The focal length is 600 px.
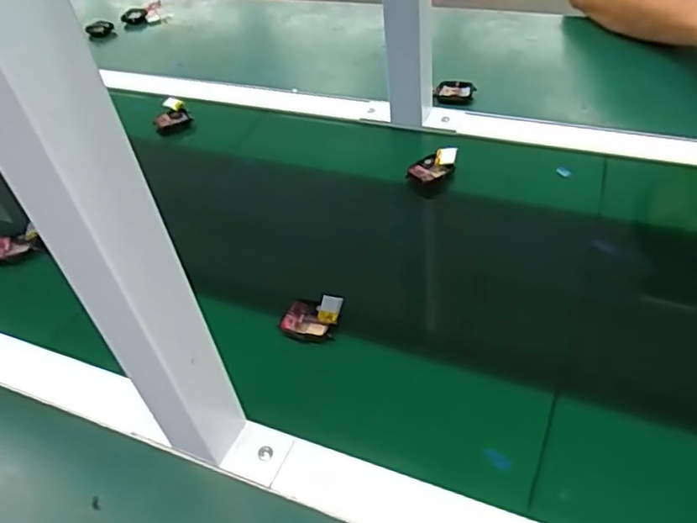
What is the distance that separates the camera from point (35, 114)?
22.6 cm

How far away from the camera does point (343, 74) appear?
33.04 inches

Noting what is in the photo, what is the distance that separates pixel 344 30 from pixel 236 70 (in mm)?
177

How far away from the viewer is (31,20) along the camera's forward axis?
8.44 inches

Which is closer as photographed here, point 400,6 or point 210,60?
point 400,6

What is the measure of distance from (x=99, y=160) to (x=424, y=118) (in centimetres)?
48.5

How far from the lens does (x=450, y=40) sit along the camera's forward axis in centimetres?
81.6

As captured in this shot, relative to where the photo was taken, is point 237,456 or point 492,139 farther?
point 492,139

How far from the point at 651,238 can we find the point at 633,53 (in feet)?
1.063

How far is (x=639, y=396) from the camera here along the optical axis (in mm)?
596

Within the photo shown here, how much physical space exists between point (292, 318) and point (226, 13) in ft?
2.279

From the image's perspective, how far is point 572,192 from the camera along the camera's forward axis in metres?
0.606

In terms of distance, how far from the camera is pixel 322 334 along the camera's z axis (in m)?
0.482

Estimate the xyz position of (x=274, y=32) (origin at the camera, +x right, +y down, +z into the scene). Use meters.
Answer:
(-0.115, -0.354, 0.925)

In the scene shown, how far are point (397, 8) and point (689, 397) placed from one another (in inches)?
18.62

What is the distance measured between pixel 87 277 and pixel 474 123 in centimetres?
49.7

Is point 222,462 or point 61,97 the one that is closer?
point 61,97

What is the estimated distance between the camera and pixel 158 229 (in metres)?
0.304

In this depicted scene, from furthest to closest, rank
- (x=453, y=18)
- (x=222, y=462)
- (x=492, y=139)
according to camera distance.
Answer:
(x=453, y=18) → (x=492, y=139) → (x=222, y=462)

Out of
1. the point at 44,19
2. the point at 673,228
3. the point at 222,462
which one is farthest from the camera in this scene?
the point at 673,228

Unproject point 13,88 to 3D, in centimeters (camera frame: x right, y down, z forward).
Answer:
(-12.2, -6.3, 21.7)

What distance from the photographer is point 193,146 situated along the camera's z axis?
732mm

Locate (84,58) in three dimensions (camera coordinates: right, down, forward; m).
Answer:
(-0.105, -0.081, 0.239)
